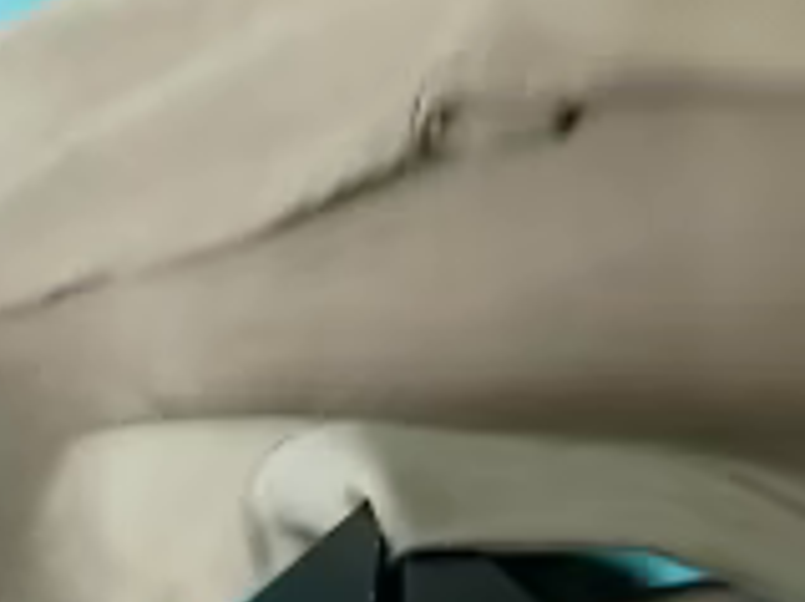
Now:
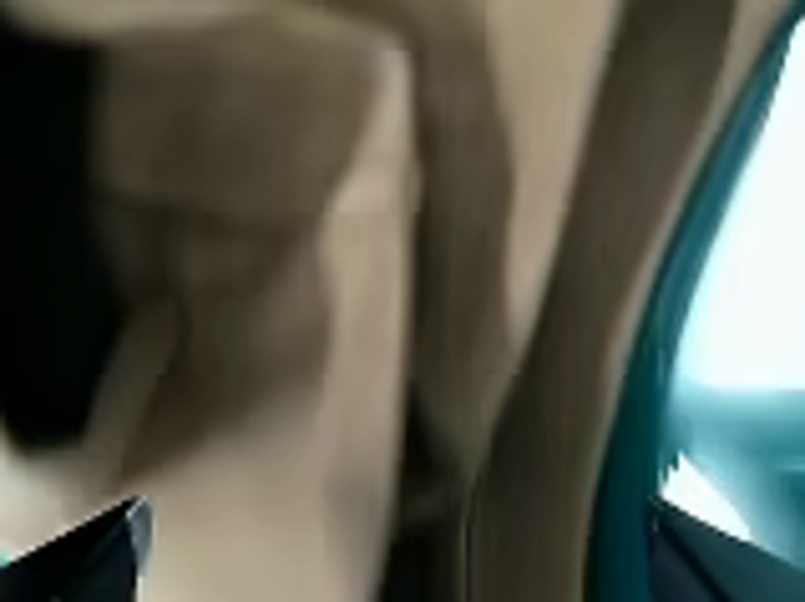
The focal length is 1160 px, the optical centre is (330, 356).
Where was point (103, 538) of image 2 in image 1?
on the gripper
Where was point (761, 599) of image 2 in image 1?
on the gripper
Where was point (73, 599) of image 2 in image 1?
on the gripper
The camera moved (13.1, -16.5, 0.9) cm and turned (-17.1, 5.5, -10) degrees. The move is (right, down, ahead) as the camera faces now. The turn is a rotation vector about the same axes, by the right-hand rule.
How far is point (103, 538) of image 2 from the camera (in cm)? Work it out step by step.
Same point in image 1: it moves with the camera, so can't triangulate
Depth ≈ 15.0 cm
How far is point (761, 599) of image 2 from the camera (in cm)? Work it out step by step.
Same point in image 1: it moves with the camera, so can't triangulate
Depth ≈ 12.7 cm
